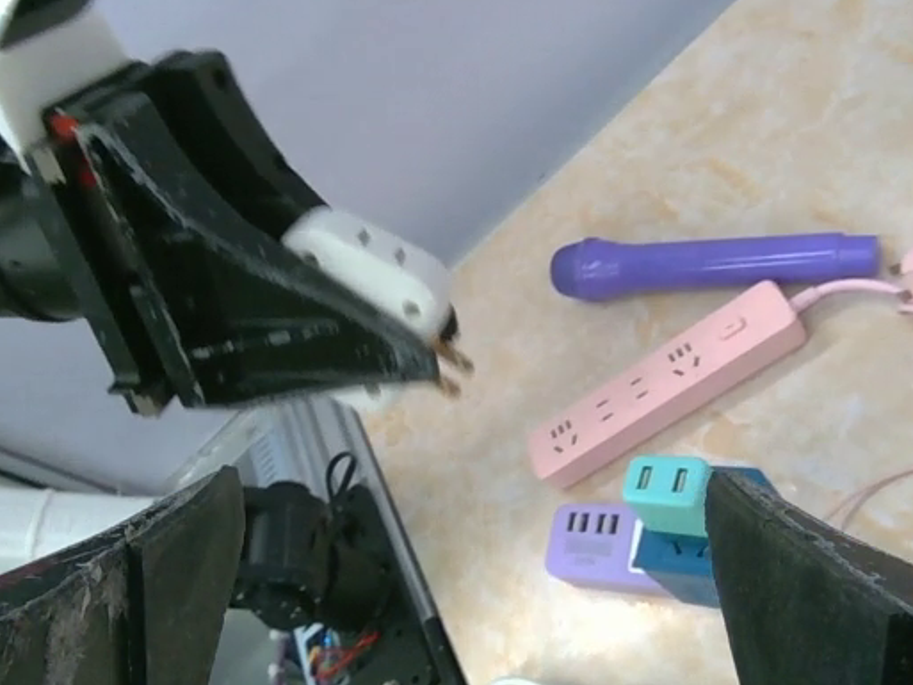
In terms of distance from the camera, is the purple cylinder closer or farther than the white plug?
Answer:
Farther.
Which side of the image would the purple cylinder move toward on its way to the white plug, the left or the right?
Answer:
Left.
